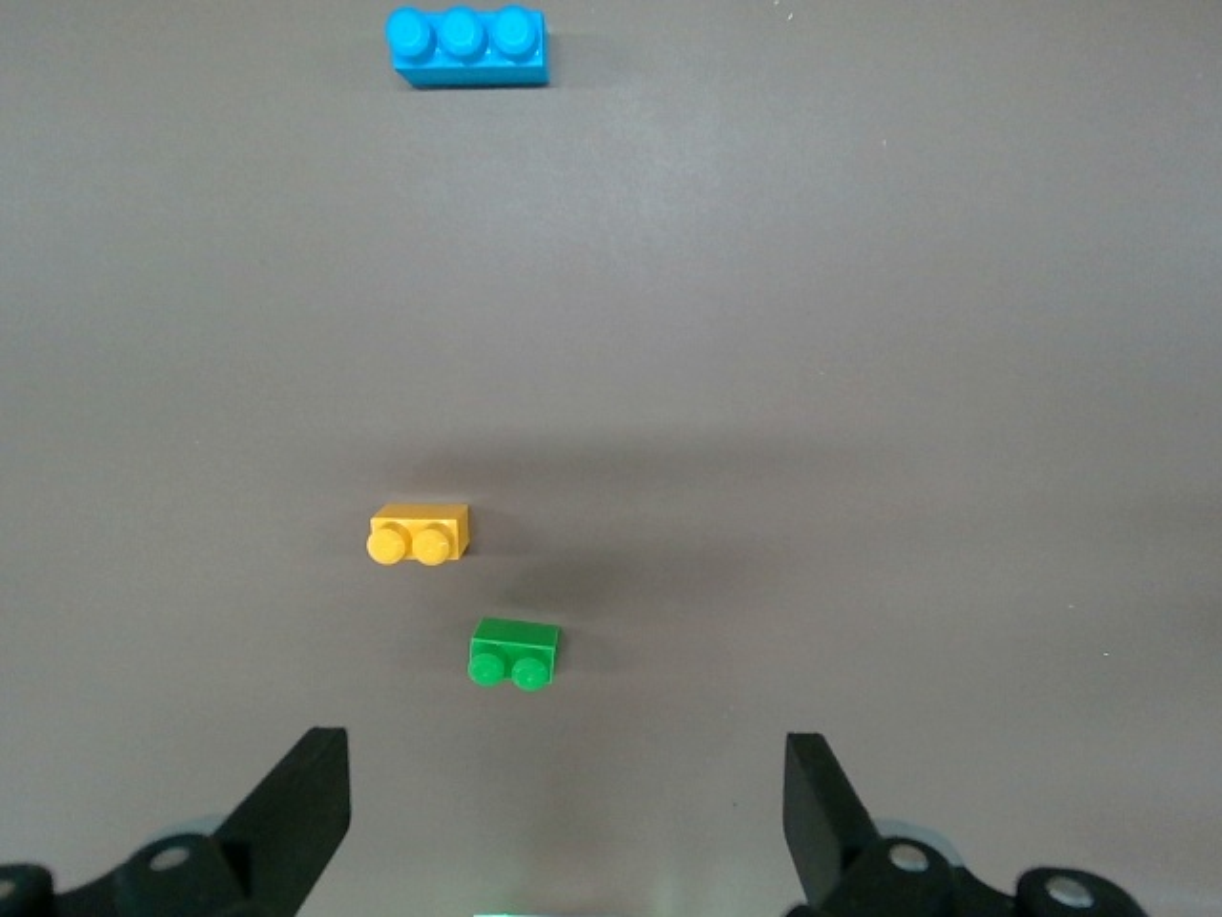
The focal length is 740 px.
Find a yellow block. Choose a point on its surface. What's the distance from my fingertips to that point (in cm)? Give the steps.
Where the fingertips would meet: at (570, 746), depth ≈ 16.4 cm
Yellow block: at (426, 533), depth ≈ 51.2 cm
Ahead = object depth − fingertip depth = 51.2 − 16.4 = 34.8 cm
Right of the fingertips ≈ -12.1 cm
Down from the fingertips ≈ -1.6 cm
Distance = √(ahead² + right² + down²) = √(34.8² + (-12.1)² + (-1.6)²) = 36.9 cm
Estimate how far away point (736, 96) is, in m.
0.482
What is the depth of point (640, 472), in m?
0.556
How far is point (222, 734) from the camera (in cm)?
62.7
